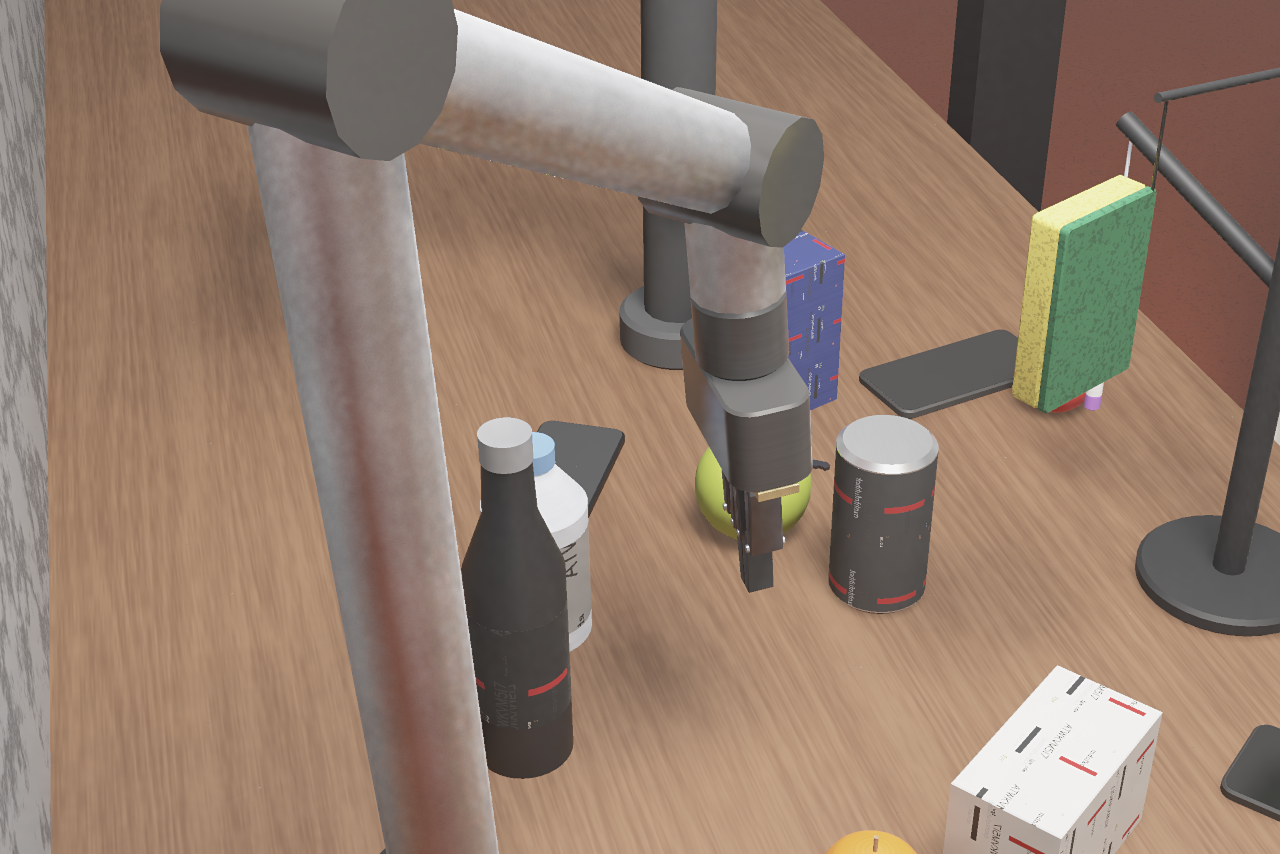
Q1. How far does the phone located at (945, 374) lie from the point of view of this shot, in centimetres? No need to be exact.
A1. 145

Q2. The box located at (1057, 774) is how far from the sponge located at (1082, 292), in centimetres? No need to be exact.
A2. 26

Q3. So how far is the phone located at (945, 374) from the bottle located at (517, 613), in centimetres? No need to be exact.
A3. 55

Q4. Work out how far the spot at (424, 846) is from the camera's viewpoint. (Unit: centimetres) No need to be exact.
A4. 78

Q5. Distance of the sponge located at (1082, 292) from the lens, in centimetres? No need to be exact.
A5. 96

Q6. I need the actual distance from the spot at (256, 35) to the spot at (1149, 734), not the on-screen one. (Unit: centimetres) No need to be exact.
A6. 66

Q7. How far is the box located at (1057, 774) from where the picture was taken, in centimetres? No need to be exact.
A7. 96

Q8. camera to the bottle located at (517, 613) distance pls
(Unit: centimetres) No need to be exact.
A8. 101

